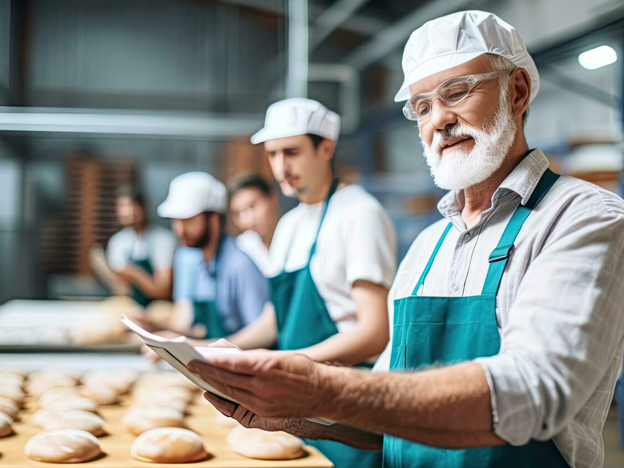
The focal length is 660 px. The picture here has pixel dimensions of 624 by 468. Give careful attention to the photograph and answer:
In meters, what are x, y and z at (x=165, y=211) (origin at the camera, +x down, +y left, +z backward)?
(-0.11, 0.69, -3.10)

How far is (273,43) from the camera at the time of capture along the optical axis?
6006 mm

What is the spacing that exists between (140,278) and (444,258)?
3.57 meters

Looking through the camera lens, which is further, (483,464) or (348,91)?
(348,91)

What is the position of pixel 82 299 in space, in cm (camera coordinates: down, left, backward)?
(40, 141, -407)

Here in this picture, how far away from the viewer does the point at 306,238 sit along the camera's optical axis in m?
2.13

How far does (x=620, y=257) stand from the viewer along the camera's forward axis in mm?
998

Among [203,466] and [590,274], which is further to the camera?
[203,466]

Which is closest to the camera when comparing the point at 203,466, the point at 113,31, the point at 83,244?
the point at 203,466

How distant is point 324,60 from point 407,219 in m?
2.53

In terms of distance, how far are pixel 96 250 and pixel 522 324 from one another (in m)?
3.75

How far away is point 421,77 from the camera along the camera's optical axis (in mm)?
1233

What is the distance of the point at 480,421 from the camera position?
2.94 feet

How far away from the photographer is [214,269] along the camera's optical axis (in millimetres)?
3109

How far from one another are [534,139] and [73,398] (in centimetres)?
572

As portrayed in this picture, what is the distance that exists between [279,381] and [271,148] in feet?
4.46

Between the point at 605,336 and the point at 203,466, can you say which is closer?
the point at 605,336

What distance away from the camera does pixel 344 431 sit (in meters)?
1.34

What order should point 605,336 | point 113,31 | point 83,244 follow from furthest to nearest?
point 83,244 > point 113,31 > point 605,336

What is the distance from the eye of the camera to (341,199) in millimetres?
2072

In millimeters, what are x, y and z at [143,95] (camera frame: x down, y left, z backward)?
(-1111, 1353, -5273)

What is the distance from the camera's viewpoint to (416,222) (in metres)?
7.12

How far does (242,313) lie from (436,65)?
1.95m
